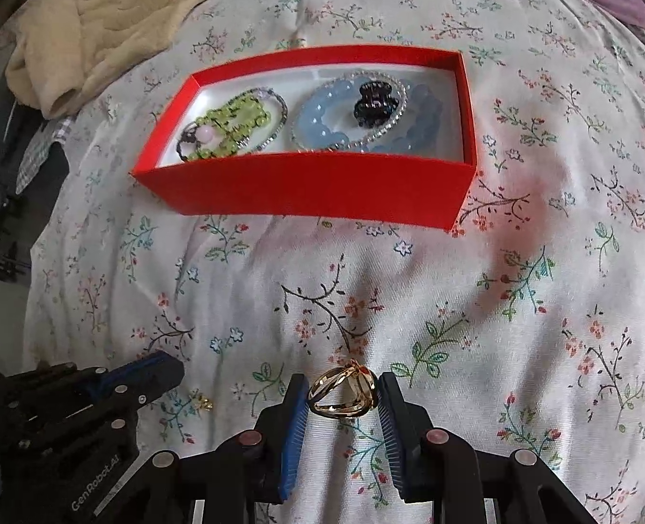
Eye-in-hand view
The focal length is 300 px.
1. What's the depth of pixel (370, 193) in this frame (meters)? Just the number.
0.134
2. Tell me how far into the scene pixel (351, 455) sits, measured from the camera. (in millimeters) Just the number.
121
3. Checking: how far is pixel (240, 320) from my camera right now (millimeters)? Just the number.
158
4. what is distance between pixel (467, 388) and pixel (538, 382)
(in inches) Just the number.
1.5
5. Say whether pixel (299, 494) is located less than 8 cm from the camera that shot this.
No.
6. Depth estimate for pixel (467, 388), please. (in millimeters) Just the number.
118
